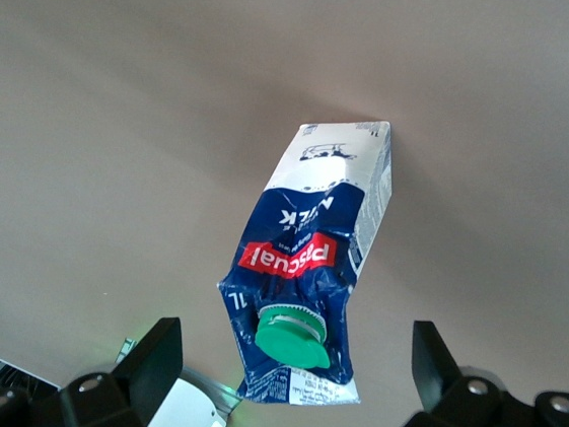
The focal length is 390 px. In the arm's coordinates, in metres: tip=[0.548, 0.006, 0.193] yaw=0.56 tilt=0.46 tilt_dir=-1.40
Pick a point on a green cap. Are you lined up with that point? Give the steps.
Green cap: pixel (291, 333)
Spot straight below the gripper: (301, 330)
Error right in the picture ≈ -0.004 m
Error up in the picture ≈ 0.001 m
Picture right, in the arm's axes = (cos(yaw), sin(yaw)) = (cos(0.56), sin(0.56)) = (0.847, 0.531)
Picture up, in the arm's axes = (-sin(yaw), cos(yaw)) = (-0.531, 0.847)
Move = error right * picture right + error up * picture up = -0.004 * (0.847, 0.531) + 0.001 * (-0.531, 0.847) = (-0.004, -0.001) m
New position = tip + move = (0.548, 0.006) + (-0.004, -0.001) = (0.544, 0.005) m
Distance to move = sqrt((-0.004)^2 + (-0.001)^2) = 0.004 m
Lined up (within 0.02 m)? 0.004 < 0.02, so yes
